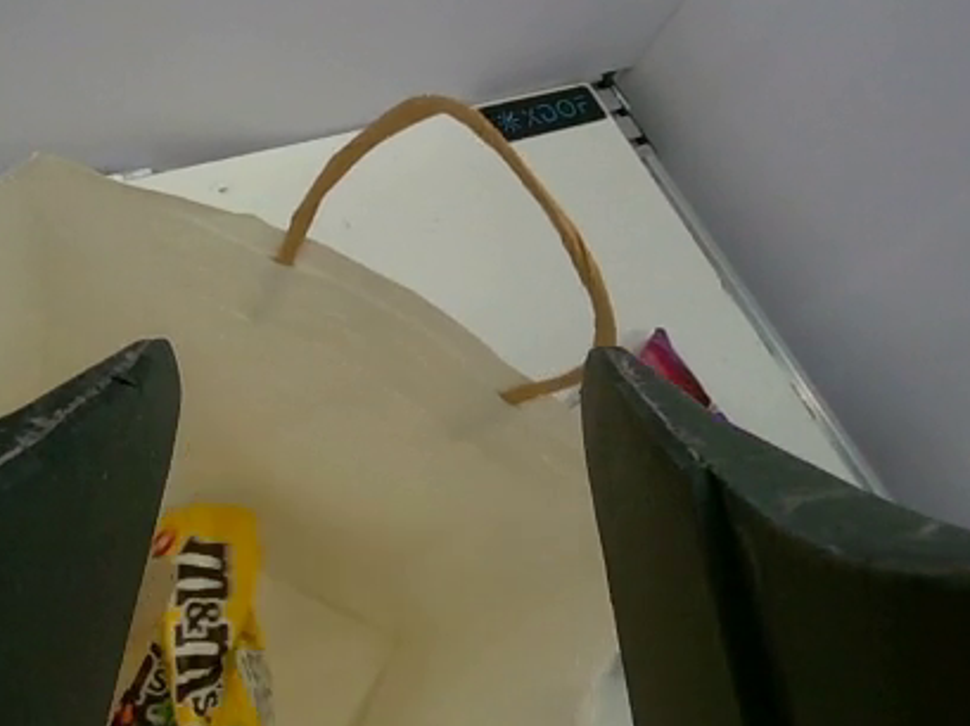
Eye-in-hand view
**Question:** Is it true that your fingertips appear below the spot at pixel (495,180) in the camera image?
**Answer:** Yes.

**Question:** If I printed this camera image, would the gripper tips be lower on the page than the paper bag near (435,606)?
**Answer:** No.

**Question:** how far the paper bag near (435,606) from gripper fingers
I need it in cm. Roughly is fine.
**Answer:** I'd put it at 28 centimetres.

